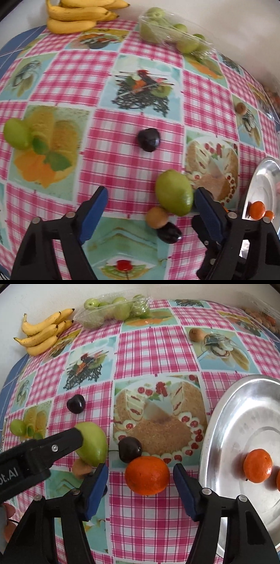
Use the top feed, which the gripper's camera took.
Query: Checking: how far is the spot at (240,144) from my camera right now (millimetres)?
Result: 196 mm.
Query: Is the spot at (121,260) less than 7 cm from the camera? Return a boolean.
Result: False
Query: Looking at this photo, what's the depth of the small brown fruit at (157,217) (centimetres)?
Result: 11.9 cm.
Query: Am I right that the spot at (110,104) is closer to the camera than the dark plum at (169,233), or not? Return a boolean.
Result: False
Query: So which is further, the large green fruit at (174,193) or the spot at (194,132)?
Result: The spot at (194,132).
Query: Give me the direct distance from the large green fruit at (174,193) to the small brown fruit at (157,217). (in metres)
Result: 0.033 m.
